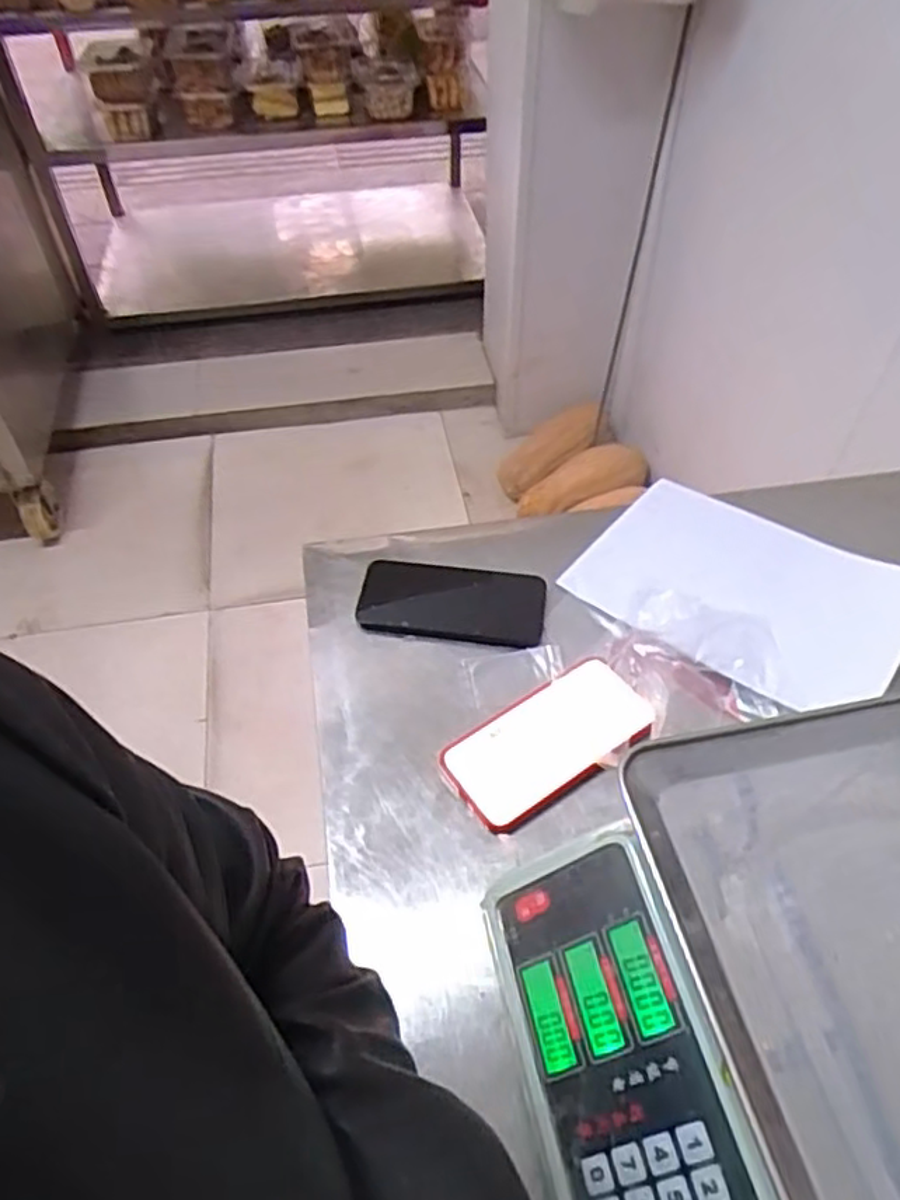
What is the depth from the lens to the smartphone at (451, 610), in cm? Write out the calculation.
Edges: (360, 593), (545, 615)
Physical span parallel to the image plane ~ 16.2 cm
Span in the image = sqrt((545 - 360)**2 + (615 - 593)**2) = 186 px
Focal length ~ 800 px
Distance from the camera = focal length * physical span / span in the image = 800 * 16.2 / 186 = 69.7 cm
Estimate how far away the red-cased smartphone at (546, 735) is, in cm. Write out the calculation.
Edges: (464, 801), (628, 684)
Physical span parallel to the image plane ~ 15.3 cm
Span in the image = sqrt((628 - 464)**2 + (801 - 684)**2) = 201 px
Distance from the camera = focal length * physical span / span in the image = 800 * 15.3 / 201 = 60.9 cm
